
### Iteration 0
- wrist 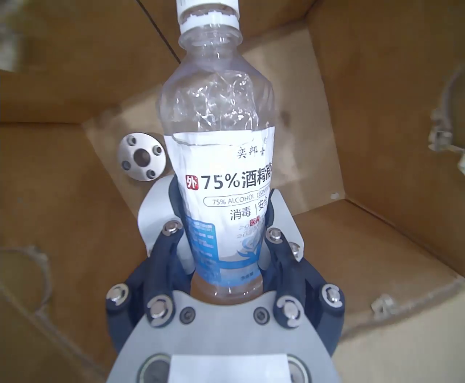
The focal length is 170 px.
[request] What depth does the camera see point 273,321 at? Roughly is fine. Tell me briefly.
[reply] Point 273,321 lies at roughly 2 inches from the camera.
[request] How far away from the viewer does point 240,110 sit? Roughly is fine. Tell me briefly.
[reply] Point 240,110 has a depth from the camera of 3 inches.
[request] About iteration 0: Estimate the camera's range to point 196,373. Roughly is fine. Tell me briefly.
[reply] Point 196,373 appears at a camera distance of 2 inches.

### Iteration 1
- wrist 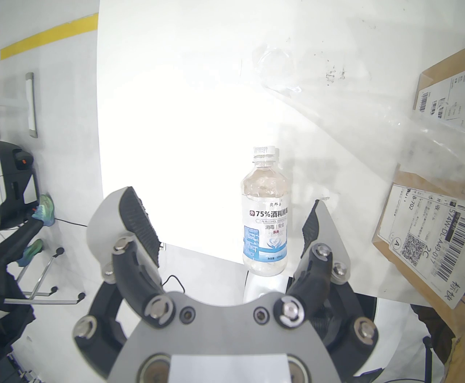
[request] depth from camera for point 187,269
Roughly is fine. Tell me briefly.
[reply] Point 187,269 lies at roughly 45 inches from the camera.

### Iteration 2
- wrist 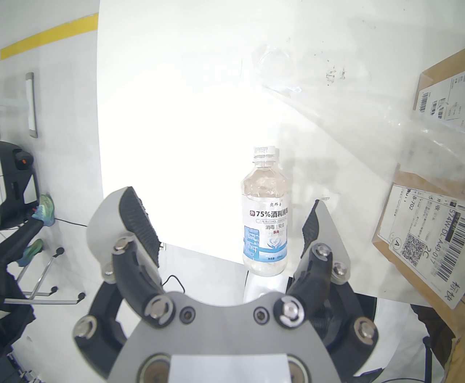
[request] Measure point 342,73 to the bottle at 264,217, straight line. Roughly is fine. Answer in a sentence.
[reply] Point 342,73 and the bottle at 264,217 sit about 8 inches from each other.
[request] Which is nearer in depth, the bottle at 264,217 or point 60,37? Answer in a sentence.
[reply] When the bottle at 264,217 and point 60,37 are compared by distance to the camera, the closer is the bottle at 264,217.

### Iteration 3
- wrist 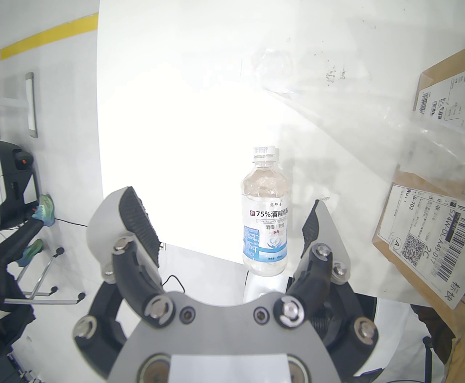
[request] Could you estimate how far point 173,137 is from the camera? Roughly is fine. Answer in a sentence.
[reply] The estimated depth of point 173,137 from the camera is 12 inches.
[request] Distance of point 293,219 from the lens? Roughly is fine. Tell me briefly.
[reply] Measured from the camera, point 293,219 is 11 inches away.
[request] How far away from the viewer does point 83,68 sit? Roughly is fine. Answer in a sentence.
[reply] In this image, the depth of point 83,68 is roughly 40 inches.
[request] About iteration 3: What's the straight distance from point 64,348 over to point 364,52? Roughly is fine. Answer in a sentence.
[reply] The actual distance between point 64,348 and point 364,52 is close to 143 inches.
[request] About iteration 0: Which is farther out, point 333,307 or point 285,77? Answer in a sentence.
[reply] Looking at point 333,307 and point 285,77, the one further back is point 285,77.
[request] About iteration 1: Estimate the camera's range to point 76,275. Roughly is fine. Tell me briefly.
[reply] Along the camera's viewing axis, point 76,275 is 60 inches out.
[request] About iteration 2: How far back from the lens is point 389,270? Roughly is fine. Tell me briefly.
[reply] Point 389,270 has a depth from the camera of 10 inches.
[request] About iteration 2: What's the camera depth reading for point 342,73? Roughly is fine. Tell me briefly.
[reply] Along the camera's viewing axis, point 342,73 is 8 inches out.
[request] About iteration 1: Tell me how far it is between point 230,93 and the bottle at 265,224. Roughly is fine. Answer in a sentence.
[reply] The direct distance between point 230,93 and the bottle at 265,224 works out to 8 inches.
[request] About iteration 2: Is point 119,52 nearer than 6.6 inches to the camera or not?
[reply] no
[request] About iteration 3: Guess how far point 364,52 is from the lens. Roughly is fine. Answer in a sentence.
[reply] From the look of it, point 364,52 is 8 inches from the camera.
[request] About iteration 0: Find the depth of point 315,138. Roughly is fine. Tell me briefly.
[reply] Along the camera's viewing axis, point 315,138 is 9 inches out.
